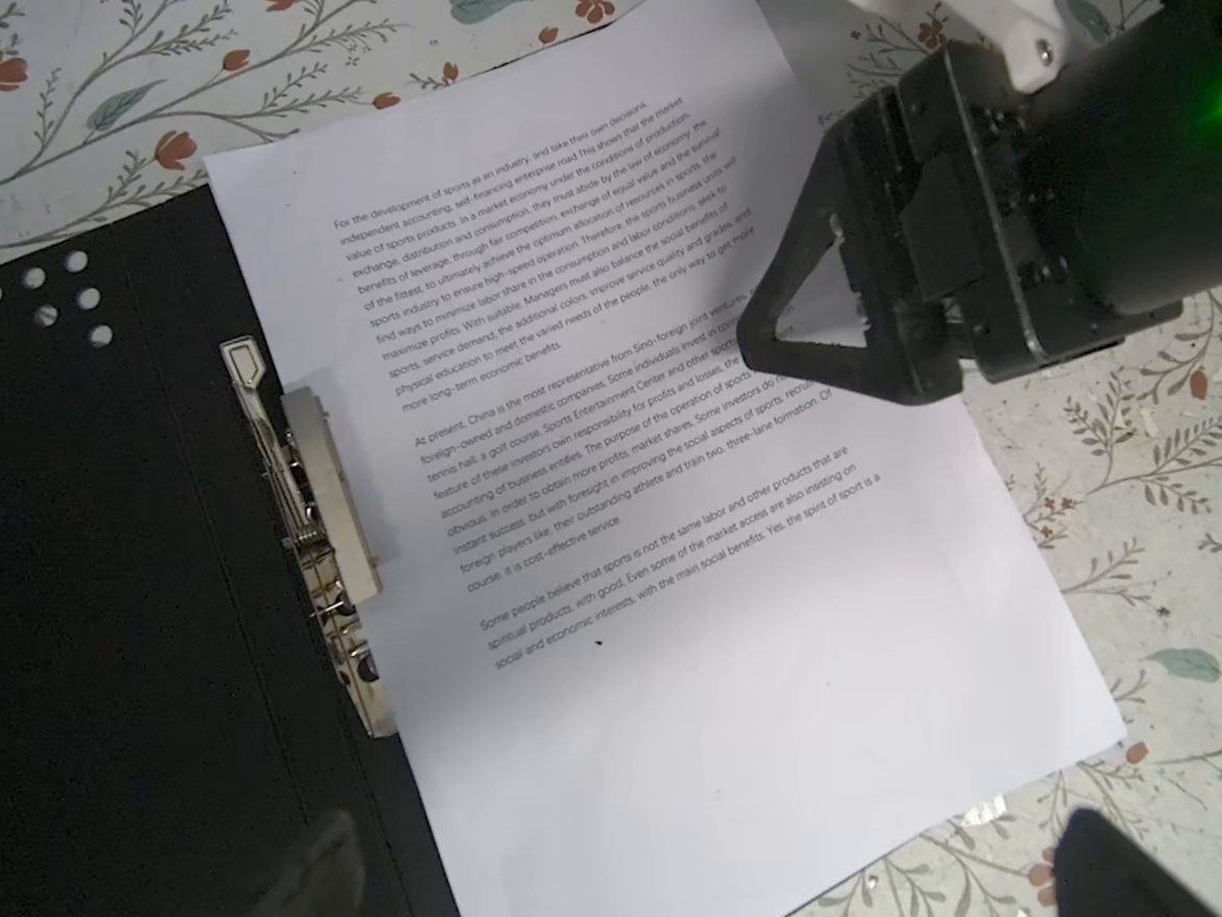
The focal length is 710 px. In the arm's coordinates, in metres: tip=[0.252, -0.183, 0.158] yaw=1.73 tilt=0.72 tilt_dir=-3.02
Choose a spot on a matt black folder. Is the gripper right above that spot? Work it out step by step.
Matt black folder: at (27, 725)
Going straight down, the gripper lands at: (682, 732)
Error right in the picture ≈ -0.208 m
Error up in the picture ≈ 0.004 m
Picture right, in the arm's axes = (cos(yaw), sin(yaw)) = (cos(1.73), sin(1.73)) = (-0.159, 0.987)
Picture up, in the arm's axes = (-sin(yaw), cos(yaw)) = (-0.987, -0.159)
Move = error right × picture right + error up × picture up = -0.208 × (-0.159, 0.987) + 0.004 × (-0.987, -0.159) = (0.029, -0.206) m
Goal = tip + move = (0.252, -0.183) + (0.029, -0.206) = (0.281, -0.389) m
Distance to move = √(0.029² + (-0.206)²) = 0.208 m
Lined up (within 0.02 m)? 0.208 ≥ 0.02, so no
